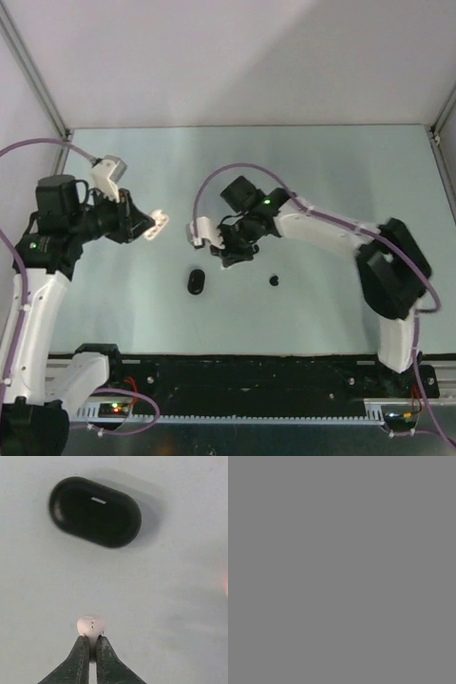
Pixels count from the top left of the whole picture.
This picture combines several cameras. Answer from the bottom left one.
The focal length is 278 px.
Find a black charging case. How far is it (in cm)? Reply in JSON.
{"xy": [95, 512], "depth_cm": 18.7}
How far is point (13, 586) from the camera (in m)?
0.219
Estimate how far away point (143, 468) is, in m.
0.203
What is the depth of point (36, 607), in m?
0.223
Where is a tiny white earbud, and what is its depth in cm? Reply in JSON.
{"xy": [91, 625], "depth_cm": 14.7}
